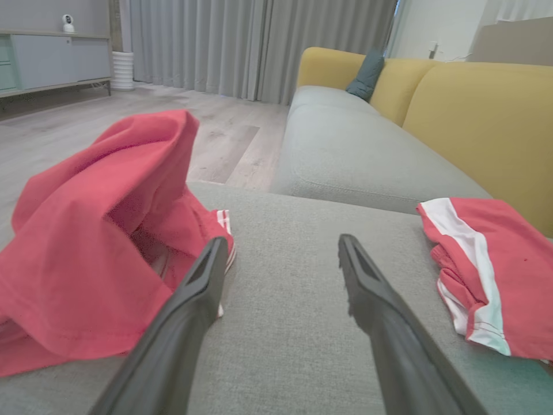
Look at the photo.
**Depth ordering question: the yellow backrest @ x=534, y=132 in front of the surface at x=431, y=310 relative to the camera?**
No.

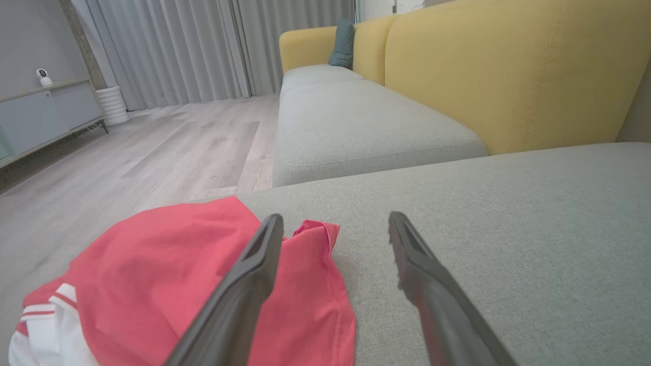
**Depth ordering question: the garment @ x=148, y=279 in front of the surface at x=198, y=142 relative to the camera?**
Yes.

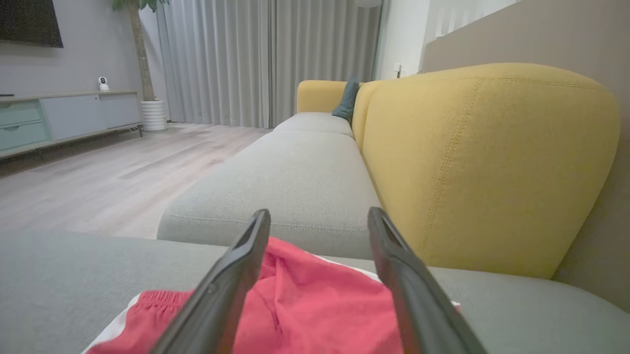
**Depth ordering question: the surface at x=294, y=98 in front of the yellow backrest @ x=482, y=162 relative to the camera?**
No.

